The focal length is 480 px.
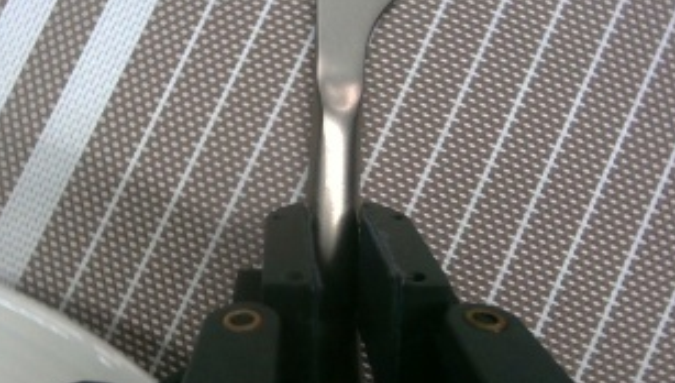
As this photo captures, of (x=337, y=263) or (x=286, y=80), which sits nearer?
(x=337, y=263)

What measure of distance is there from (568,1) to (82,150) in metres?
0.123

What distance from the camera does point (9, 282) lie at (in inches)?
4.11

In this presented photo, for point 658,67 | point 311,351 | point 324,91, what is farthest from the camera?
point 658,67

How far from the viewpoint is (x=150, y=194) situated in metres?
0.110

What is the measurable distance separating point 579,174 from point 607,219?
1.2 centimetres

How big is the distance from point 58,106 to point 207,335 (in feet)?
0.255

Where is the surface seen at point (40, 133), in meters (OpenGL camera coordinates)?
(-0.071, 0.014, -0.109)

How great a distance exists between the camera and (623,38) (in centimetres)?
12.4

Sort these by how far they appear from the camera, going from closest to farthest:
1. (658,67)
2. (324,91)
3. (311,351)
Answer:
(311,351) → (324,91) → (658,67)

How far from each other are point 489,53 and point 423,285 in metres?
0.071

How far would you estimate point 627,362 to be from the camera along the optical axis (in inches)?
4.59

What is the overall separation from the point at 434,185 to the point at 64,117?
90mm

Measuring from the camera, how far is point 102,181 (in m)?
0.109

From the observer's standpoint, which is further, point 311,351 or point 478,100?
point 478,100

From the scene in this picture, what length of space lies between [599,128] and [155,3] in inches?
4.39

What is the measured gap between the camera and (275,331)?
67 millimetres

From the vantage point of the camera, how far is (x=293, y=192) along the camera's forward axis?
0.369 ft

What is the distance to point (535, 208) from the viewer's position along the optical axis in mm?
118

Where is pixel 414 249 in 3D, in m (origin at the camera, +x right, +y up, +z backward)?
(0.013, -0.010, -0.082)

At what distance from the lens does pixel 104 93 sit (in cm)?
11.1

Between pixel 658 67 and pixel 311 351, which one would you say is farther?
pixel 658 67

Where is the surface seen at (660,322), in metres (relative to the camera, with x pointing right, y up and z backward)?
(0.075, -0.031, -0.118)
